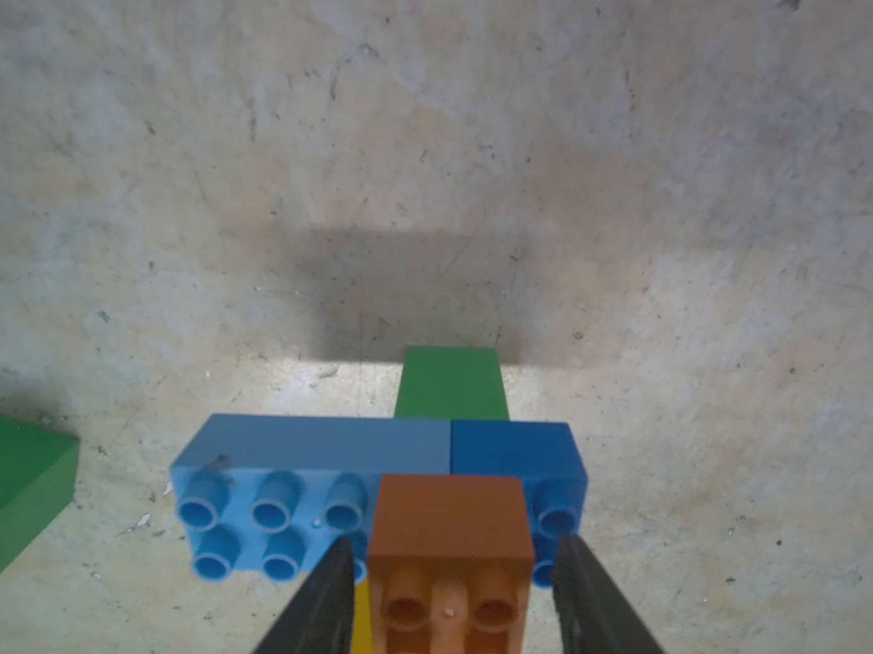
Tell me: is the green brick at (21, 462) closer to or farther from the camera than the orange brick at (450, 549)?
a: farther b: closer
Answer: a
Relative to where the green brick at (21, 462) is, is the blue brick at (277, 480) closer to the lens or farther from it?
a: closer b: farther
Answer: a
Which way along the left-right axis of the frame is the hand from the green brick at (21, 462)?
a: left b: right
Answer: b
Left or right: which way does the orange brick at (450, 549) travel to reach the green brick at (21, 462) in this shot?
a: right b: left
Answer: b
Give the horizontal direction the blue brick at (277, 480) has to move in to be centred in the image.
a: right b: left
Answer: a
